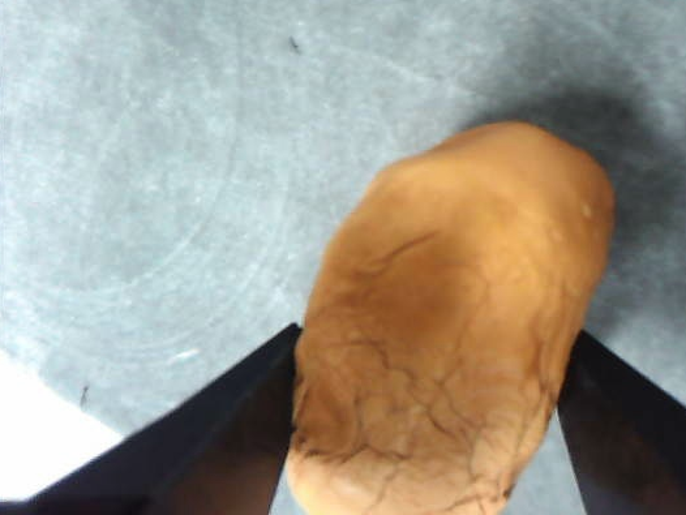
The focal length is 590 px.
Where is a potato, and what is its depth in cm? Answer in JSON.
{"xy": [461, 273], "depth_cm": 9.4}
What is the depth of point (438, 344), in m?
0.093
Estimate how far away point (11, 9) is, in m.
0.183
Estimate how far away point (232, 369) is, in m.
0.100
